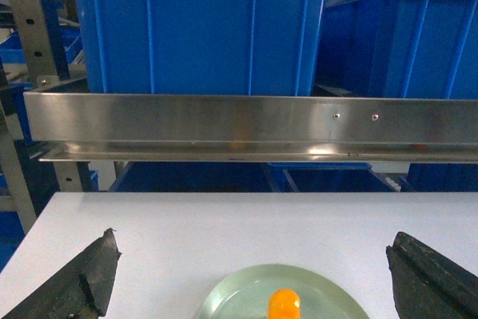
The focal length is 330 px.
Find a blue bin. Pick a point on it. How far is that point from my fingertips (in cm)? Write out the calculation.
Where the fingertips would meet: pixel (250, 249), depth ~ 10.0 cm
Blue bin: pixel (195, 31), depth ~ 43.5 cm
Ahead = object depth - fingertip depth = 43.5 - 10.0 = 33.5 cm
Right of the fingertips ~ -4.3 cm
Down from the fingertips ~ -20.8 cm
Distance = sqrt(ahead**2 + right**2 + down**2) = sqrt(33.5**2 + (-4.3)**2 + (-20.8)**2) = 39.7 cm
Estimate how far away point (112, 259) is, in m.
0.101
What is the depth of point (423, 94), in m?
0.483
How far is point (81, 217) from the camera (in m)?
0.513
